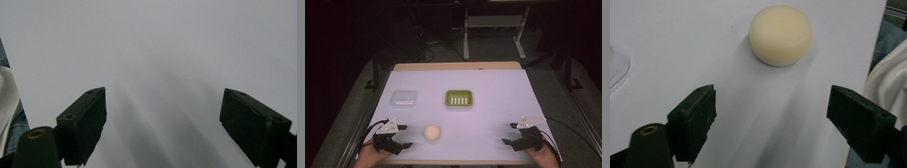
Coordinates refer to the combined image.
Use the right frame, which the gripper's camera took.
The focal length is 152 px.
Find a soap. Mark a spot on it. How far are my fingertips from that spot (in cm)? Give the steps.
Where the fingertips would meet: pixel (772, 92), depth ≈ 11.2 cm
Soap: pixel (781, 34), depth ≈ 14.6 cm
Forward = object depth - fingertip depth = 14.6 - 11.2 = 3.4 cm
Right of the fingertips ≈ 1.2 cm
Down from the fingertips ≈ -5.4 cm
Straight-line distance = sqrt(forward^2 + right^2 + down^2) = sqrt(3.4^2 + 1.2^2 + (-5.4)^2) = 6.5 cm
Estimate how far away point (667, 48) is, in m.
0.187
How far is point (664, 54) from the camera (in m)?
0.183
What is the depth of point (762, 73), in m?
0.170
